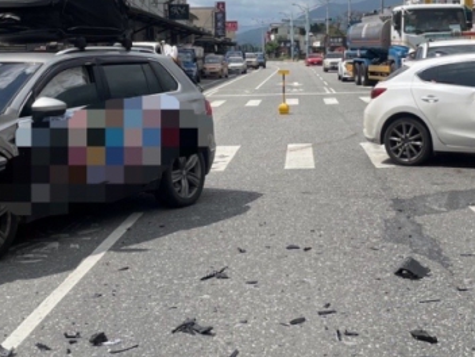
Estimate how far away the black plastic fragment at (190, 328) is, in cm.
516.8
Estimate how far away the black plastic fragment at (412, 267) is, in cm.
633.2
